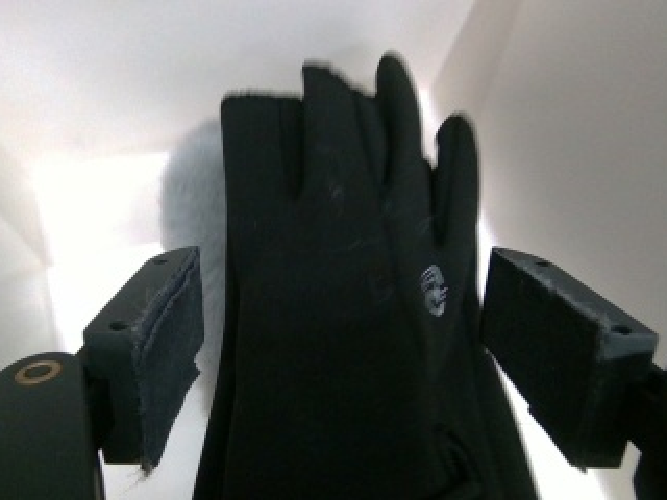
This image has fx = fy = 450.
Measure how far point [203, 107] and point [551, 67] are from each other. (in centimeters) About 19.4 cm.
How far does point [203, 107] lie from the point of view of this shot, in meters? It's 0.216 m away.
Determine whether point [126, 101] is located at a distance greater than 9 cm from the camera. yes
